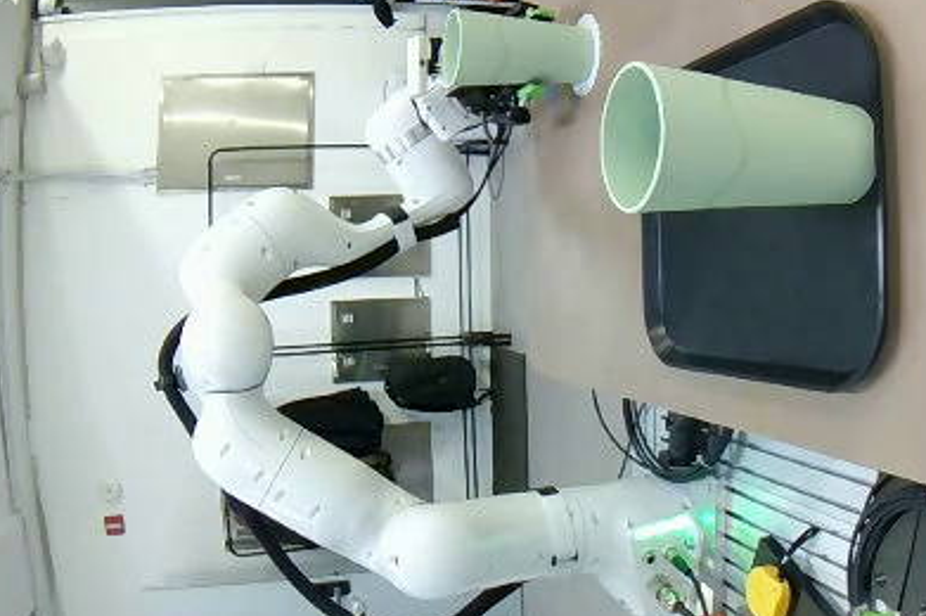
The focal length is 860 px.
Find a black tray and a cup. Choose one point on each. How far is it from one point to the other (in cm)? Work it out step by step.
Black tray: at (756, 294), depth ~ 65.4 cm
Cup: at (692, 140), depth ~ 44.6 cm
Difference in the image plane ~ 9.4 cm
Depth difference = 65.4 - 44.6 = 20.8 cm
Straight-line distance = sqrt(difference in the image plane**2 + depth difference**2) = sqrt(9.4**2 + 20.8**2) = 22.8 cm
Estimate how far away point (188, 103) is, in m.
3.818
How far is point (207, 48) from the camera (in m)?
3.849
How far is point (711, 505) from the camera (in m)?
1.023
